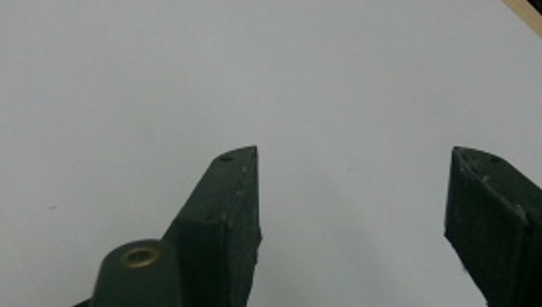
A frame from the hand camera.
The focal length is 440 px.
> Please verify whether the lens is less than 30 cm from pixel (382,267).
Yes.
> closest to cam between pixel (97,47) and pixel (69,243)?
Pixel (69,243).
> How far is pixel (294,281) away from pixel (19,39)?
15.0 cm.
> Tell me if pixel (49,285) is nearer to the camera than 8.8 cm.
No.
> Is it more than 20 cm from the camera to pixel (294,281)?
No.
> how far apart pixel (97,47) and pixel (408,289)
17.3 cm.
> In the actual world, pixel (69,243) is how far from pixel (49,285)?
1.5 cm.
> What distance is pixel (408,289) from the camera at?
18.6 cm.
